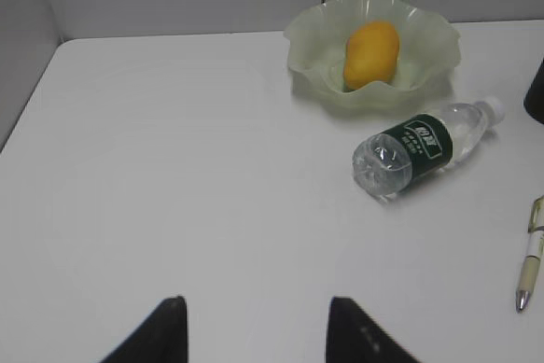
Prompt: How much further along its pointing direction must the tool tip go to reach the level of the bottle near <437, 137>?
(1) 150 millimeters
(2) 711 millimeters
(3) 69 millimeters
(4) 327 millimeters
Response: (4)

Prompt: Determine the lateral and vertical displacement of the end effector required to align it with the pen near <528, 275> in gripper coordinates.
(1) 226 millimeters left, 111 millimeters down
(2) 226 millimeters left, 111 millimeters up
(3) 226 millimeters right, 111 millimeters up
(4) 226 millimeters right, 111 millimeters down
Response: (4)

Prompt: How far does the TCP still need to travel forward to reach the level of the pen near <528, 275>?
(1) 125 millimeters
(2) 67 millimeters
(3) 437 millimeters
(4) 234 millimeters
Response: (4)

